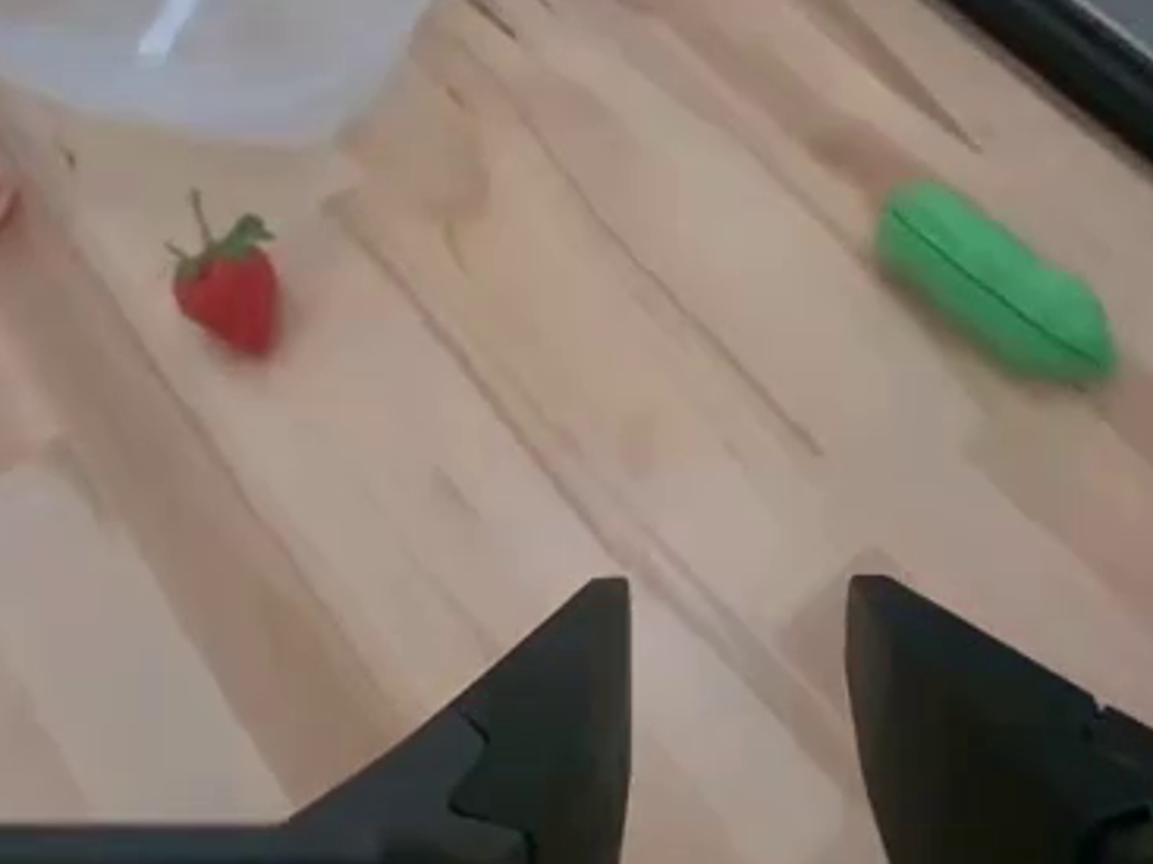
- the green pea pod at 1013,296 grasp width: 3 cm
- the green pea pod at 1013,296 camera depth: 33 cm
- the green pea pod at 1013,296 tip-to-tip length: 9 cm
